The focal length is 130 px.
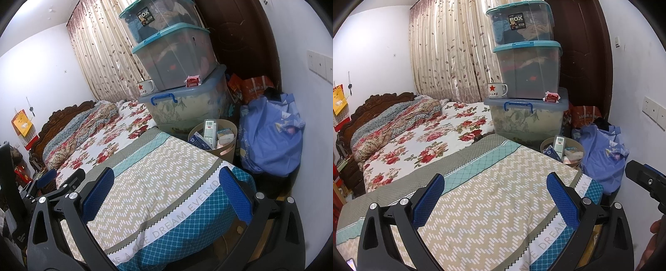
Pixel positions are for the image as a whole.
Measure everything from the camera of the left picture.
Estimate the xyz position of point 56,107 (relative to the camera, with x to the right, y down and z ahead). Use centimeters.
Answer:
(-205.0, -49.6, 172.4)

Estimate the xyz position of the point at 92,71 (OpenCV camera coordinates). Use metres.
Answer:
(-1.362, -1.158, 1.866)

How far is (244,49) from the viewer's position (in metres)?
0.894

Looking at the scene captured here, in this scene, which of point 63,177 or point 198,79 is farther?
point 63,177

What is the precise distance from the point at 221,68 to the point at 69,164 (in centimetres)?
159.9

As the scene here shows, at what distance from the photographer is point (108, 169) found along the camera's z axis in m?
0.103

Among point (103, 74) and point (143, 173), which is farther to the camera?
point (103, 74)

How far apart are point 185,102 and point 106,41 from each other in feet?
5.334

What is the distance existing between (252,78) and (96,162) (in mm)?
1451

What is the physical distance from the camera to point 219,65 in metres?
0.823

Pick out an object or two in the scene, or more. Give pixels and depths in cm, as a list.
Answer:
- blue packet (198, 142): 48.6 cm
- round tan bin (227, 150): 44.1 cm
- pale flat box (210, 130): 53.4 cm
- red packet (192, 80): 53.2 cm
- star mug (146, 86): 69.8 cm
- small pale carton (226, 134): 45.3 cm

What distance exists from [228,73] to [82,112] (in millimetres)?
2463

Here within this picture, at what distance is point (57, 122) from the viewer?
5.628ft

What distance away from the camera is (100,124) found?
5.089 ft

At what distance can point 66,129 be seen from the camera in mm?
1701

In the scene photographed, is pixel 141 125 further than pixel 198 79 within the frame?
Yes

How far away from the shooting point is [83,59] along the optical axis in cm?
178.7

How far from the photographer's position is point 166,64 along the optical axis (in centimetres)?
58.9
